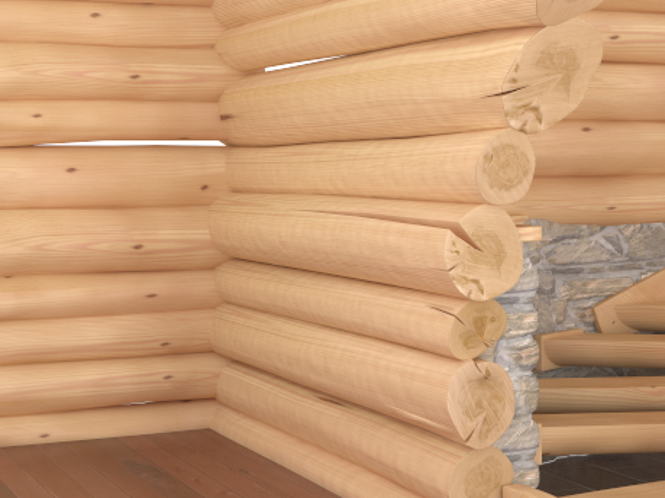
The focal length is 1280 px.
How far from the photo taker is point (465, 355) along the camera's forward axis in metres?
6.20

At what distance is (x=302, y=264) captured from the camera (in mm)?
7634

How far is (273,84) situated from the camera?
26.4ft

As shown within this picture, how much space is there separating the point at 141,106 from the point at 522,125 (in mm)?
3448

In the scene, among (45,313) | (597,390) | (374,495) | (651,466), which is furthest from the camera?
(45,313)

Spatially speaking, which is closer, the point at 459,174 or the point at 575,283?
the point at 459,174

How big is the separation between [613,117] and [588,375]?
1599 millimetres

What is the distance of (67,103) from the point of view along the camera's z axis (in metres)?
8.43

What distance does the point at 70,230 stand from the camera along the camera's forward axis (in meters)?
8.38

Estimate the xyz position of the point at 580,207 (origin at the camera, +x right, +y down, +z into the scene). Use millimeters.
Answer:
(1493, -255, 7966)

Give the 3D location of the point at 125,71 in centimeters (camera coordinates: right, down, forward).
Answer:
(-138, -119, 847)

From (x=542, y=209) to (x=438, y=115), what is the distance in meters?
1.68

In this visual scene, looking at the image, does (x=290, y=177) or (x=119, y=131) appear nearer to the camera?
(x=290, y=177)

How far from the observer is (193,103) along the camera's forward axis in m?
8.83

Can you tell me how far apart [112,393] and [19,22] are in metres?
2.55

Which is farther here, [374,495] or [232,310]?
[232,310]

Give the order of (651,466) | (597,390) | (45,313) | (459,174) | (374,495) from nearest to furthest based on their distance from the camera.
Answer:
(459,174) → (374,495) → (597,390) → (651,466) → (45,313)

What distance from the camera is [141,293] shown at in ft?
28.4

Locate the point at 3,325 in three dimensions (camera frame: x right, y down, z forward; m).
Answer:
(-2.16, 0.50, 8.33)

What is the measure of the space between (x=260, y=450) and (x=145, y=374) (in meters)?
1.07

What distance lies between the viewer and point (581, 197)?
7.98 m

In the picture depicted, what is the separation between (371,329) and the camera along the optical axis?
690 cm

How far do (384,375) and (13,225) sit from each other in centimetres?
292
